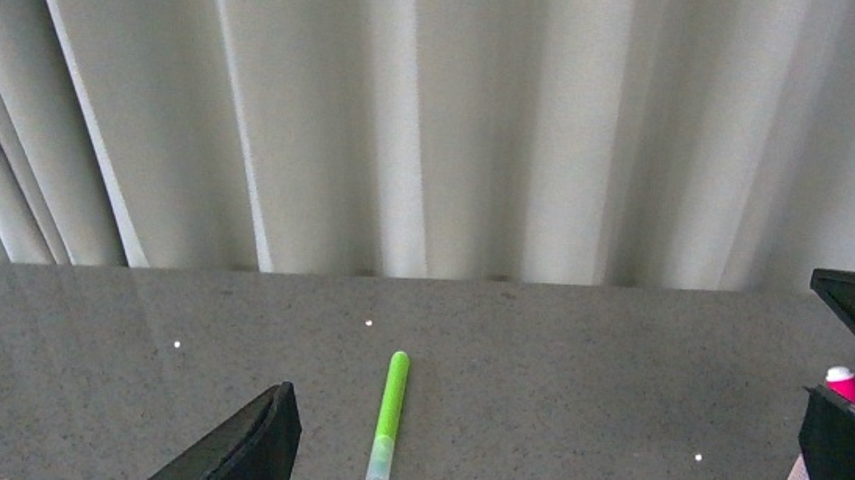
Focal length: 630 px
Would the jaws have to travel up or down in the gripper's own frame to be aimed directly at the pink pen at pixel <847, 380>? Down.
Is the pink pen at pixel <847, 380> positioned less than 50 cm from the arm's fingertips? Yep.
